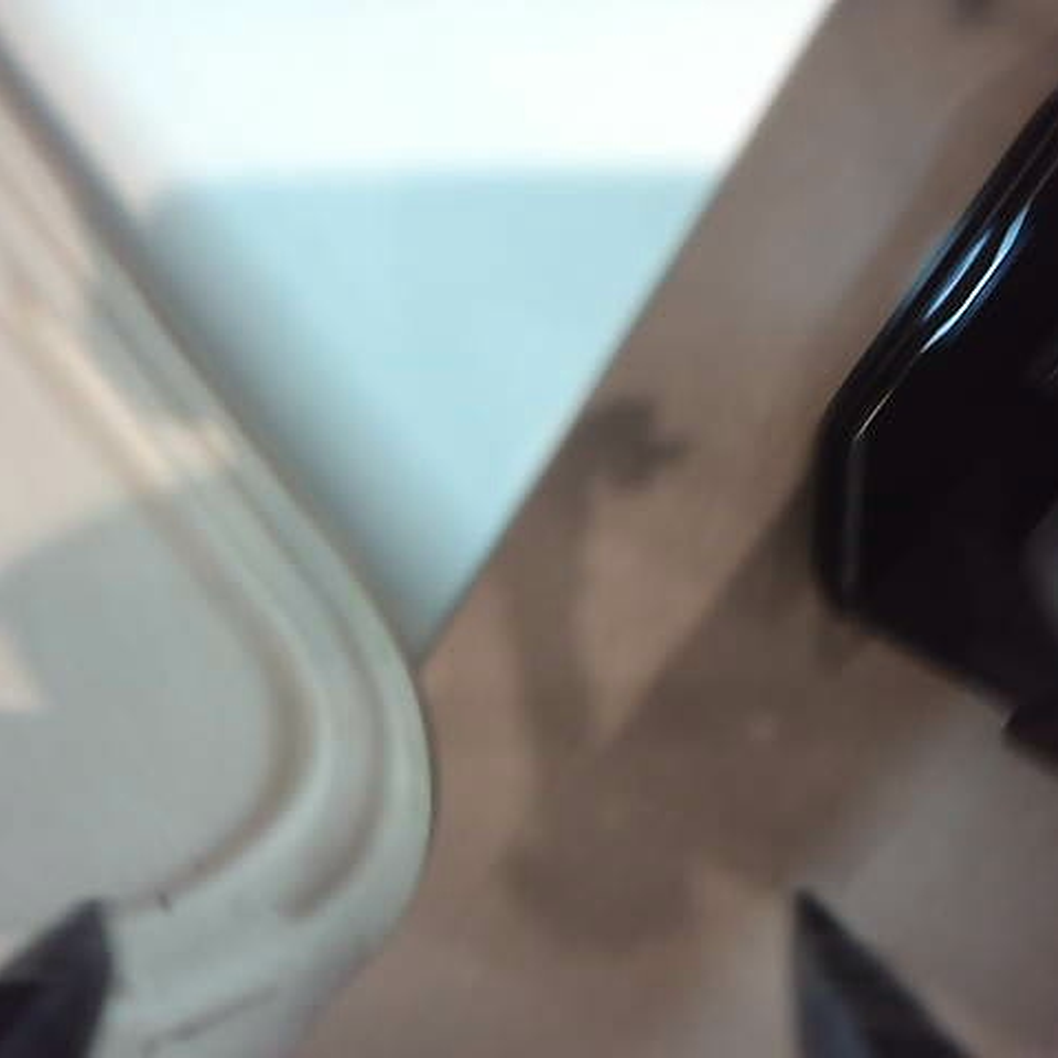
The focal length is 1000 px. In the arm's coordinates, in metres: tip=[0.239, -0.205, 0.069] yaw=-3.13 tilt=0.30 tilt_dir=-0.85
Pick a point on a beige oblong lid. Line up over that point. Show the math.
Beige oblong lid: at (115, 682)
Where the gripper would land: (553, 694)
Gap right in the image ≈ -0.061 m
Gap up in the image ≈ 0.001 m
Image right, in the arm's axes = (cos(yaw), sin(yaw)) = (cos(-3.13), sin(-3.13)) = (-1.000, -0.012)
Image up, in the arm's axes = (-sin(yaw), cos(yaw)) = (0.012, -1.000)
Move = gap right · image right + gap up · image up = -0.061 · (-1.000, -0.012) + 0.001 · (0.012, -1.000) = (0.061, 0.000) m
Goal = tip + move = (0.239, -0.205) + (0.061, 0.000) = (0.300, -0.205) m
Length of the move = √(0.061² + 0.000²) = 0.061 m
Already lined up (within 0.02 m)? 0.061 ≥ 0.02, so no
